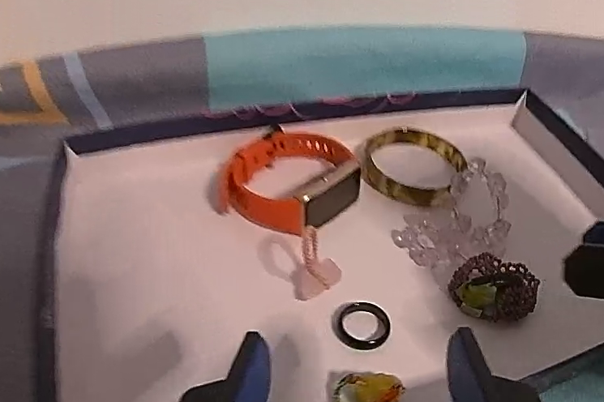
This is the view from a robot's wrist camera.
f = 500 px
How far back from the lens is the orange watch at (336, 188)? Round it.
Somewhere near 24 centimetres.

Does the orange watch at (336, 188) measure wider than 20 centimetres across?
No.

